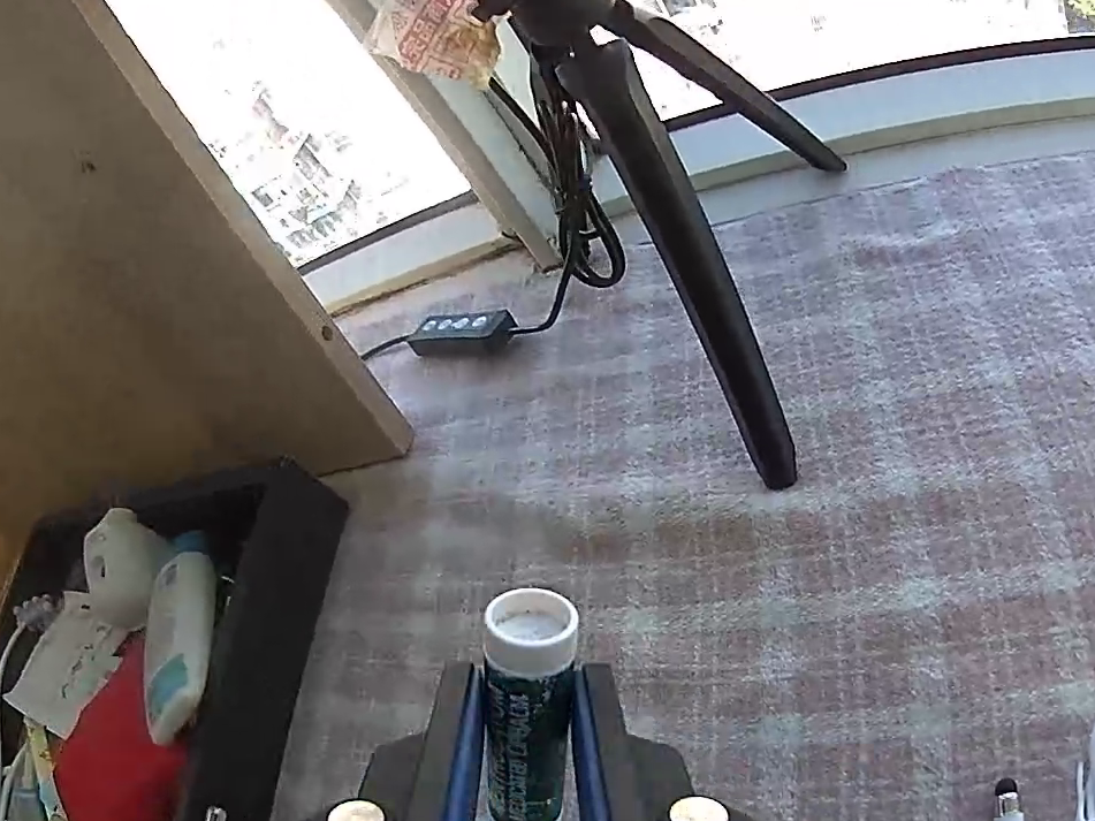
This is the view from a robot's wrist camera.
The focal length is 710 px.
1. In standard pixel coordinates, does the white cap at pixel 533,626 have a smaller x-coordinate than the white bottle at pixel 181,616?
no
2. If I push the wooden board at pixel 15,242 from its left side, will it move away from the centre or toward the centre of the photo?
toward the centre
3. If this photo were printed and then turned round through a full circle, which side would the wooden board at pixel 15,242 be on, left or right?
left
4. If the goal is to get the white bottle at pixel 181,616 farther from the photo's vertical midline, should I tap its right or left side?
right
